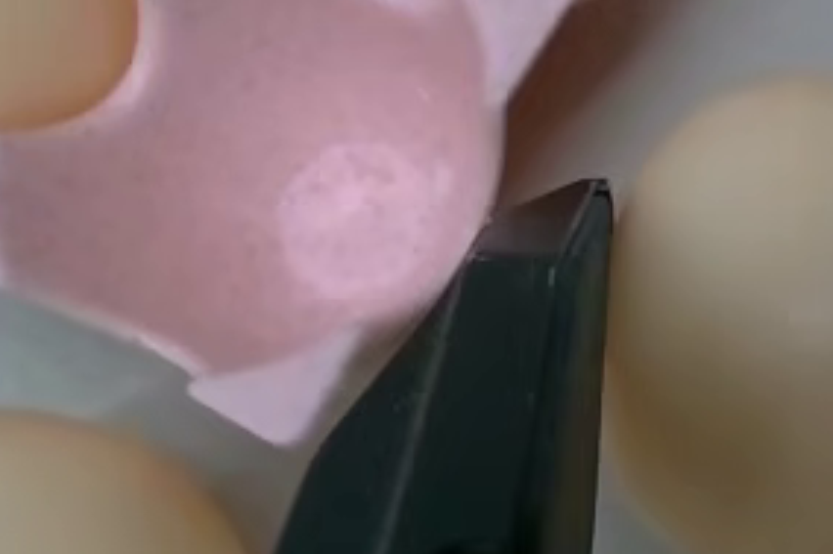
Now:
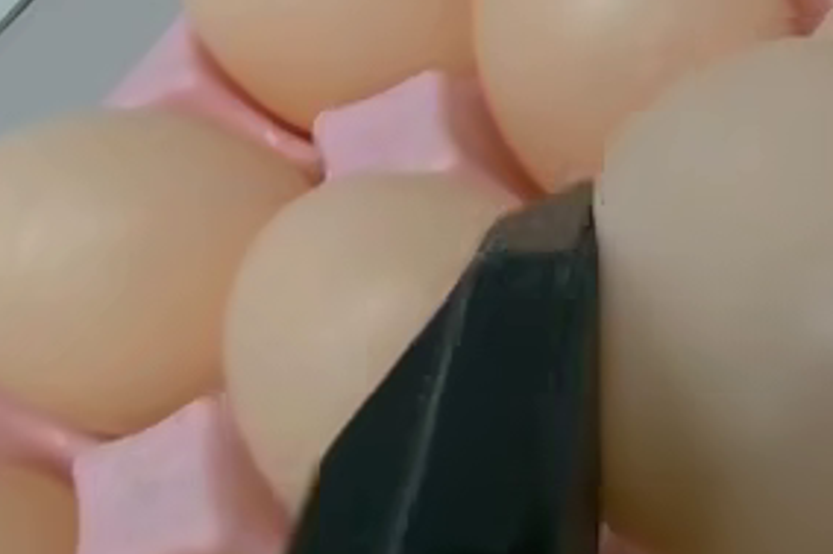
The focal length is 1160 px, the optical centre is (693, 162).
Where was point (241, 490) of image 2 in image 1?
out of view
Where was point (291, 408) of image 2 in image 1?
out of view
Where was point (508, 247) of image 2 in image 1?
on the gripper
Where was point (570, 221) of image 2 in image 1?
on the gripper
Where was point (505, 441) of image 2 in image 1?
on the gripper
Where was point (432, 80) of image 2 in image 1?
out of view
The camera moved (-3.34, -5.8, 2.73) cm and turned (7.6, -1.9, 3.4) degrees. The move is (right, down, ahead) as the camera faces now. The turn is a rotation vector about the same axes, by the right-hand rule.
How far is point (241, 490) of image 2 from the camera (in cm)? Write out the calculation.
Same point in image 1: out of view, so can't triangulate
Estimated depth ≈ 11.7 cm
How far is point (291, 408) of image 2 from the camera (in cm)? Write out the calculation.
Same point in image 1: out of view, so can't triangulate
Estimated depth ≈ 10.5 cm
